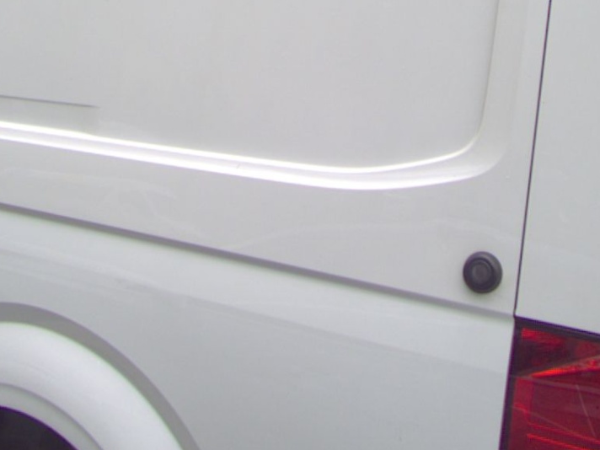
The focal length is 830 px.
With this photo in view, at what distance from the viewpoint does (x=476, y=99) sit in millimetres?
1189

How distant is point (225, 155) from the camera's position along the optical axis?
1682mm

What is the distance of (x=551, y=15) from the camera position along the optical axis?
4.44ft

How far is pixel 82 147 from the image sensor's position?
184cm

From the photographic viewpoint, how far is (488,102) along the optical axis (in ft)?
3.90

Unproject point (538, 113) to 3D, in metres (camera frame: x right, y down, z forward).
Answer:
(0.34, -0.15, 1.18)

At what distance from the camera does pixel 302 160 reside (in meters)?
1.58

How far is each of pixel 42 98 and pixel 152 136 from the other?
45cm

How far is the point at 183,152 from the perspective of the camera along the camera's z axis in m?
1.72

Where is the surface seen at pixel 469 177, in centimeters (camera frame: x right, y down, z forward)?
(29, -8, 140)

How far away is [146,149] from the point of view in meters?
1.76

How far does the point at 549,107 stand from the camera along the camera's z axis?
1.35 m

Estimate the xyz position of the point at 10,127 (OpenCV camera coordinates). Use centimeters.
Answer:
(-68, -22, 194)
